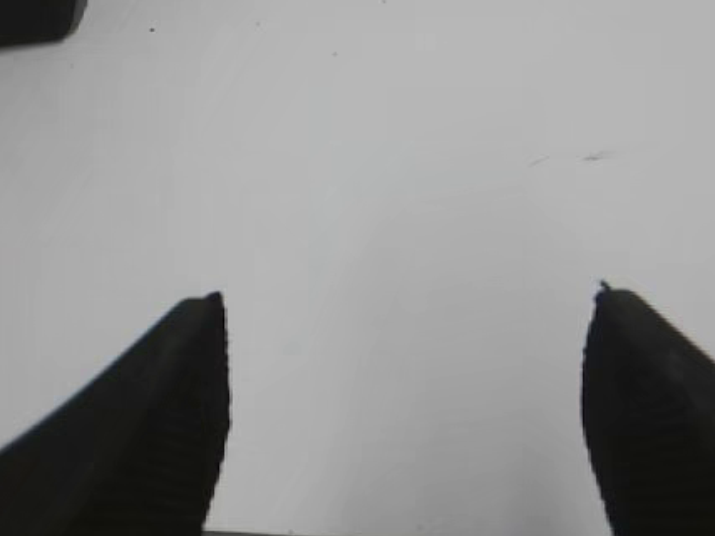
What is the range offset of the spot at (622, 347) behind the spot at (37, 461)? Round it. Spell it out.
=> Two centimetres.
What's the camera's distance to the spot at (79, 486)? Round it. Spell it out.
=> Eight centimetres.
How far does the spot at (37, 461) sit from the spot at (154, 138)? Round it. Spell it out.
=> Thirty-two centimetres.
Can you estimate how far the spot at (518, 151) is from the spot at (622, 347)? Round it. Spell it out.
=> Twenty-eight centimetres.
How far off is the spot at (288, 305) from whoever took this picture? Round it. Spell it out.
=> Thirty-five centimetres.
